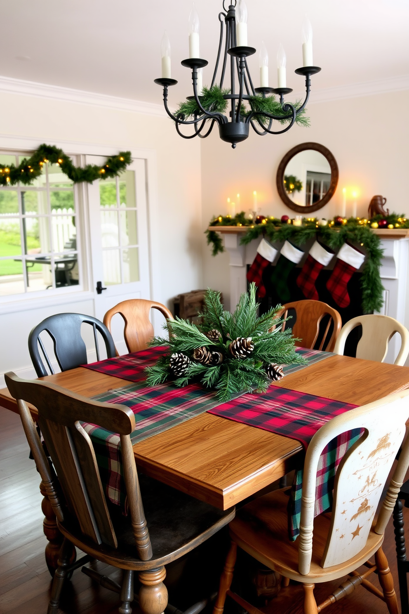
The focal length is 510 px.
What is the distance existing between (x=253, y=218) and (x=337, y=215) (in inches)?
31.0

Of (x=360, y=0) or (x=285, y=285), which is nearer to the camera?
(x=360, y=0)

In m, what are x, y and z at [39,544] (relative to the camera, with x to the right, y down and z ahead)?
(-0.70, 1.00, 2.14)

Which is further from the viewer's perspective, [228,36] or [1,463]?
[1,463]

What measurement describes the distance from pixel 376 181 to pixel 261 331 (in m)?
2.72

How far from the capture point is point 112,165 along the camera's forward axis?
4.38 meters

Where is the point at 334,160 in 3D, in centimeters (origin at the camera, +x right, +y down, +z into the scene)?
(110, -124, 429)

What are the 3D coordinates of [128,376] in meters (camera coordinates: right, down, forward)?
(-0.31, 0.28, 2.04)

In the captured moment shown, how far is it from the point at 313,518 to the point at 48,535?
3.13 ft

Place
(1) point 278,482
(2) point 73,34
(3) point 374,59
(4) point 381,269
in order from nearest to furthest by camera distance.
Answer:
(1) point 278,482 → (2) point 73,34 → (3) point 374,59 → (4) point 381,269

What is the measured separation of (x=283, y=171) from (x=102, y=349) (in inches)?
91.4

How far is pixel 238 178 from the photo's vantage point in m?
5.02

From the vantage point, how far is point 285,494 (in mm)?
1702

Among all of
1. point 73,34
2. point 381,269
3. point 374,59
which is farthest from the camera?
point 381,269

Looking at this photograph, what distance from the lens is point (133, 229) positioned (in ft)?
15.9

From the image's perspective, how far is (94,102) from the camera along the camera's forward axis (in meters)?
4.29

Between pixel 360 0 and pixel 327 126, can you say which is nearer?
pixel 360 0

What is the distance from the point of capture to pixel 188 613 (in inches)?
60.7

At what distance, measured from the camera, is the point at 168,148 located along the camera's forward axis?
4977mm

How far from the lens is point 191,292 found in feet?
17.5

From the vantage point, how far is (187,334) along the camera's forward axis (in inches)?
76.2

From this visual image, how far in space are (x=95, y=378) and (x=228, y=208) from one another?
3360mm

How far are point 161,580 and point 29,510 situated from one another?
4.16 ft
